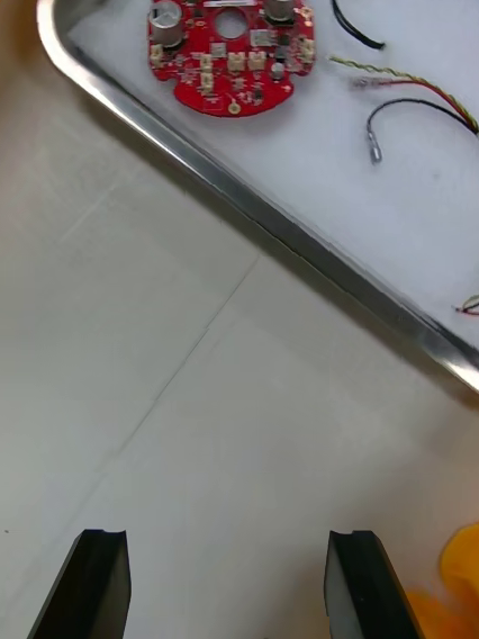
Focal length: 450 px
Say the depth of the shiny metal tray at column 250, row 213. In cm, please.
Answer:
26.0
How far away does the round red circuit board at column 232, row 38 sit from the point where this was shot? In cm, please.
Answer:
25.1
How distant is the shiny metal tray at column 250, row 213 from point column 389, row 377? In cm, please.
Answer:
13.0
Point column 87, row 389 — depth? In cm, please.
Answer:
25.7
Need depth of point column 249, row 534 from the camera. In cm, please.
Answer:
26.6
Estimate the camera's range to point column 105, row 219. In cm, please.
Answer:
25.7
